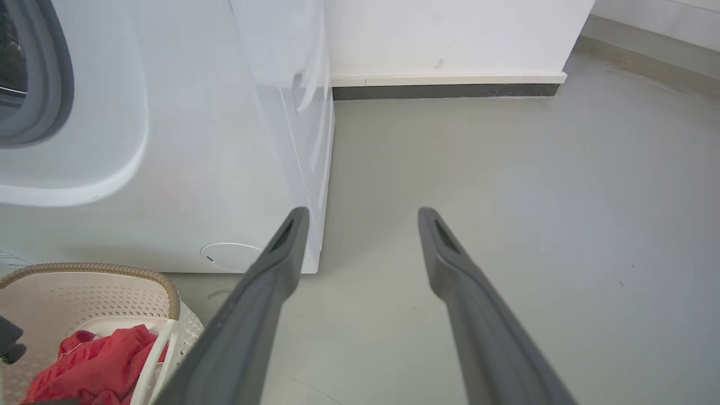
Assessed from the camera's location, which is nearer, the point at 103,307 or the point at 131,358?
the point at 131,358

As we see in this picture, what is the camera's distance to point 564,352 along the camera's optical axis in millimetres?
410

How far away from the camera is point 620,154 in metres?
0.667

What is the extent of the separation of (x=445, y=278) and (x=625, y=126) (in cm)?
99.3

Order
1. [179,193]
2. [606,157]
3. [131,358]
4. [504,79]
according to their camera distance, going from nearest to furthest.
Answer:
[179,193]
[131,358]
[606,157]
[504,79]

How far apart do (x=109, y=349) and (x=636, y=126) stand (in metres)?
1.234

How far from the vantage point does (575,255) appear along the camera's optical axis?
508mm

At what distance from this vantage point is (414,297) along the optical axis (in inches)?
18.84

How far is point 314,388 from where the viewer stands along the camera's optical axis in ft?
1.311

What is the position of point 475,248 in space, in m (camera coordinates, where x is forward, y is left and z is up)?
(0.530, -0.225, -0.093)

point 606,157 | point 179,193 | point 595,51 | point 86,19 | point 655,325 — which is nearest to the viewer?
point 86,19

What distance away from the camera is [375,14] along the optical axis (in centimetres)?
69.0

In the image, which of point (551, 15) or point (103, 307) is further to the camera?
point (551, 15)

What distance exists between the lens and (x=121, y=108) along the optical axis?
24.5 centimetres

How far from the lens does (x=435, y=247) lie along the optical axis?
9.1 cm

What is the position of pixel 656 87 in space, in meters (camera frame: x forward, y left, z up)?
(0.852, -0.980, 0.369)

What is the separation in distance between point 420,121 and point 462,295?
0.771 metres

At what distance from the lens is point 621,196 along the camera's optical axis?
0.587 metres

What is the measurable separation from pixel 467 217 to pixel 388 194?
0.175 meters

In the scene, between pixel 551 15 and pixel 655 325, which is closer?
pixel 655 325

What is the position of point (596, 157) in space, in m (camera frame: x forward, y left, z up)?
(0.667, -0.589, 0.105)

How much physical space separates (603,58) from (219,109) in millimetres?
1322

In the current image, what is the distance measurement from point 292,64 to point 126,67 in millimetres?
165
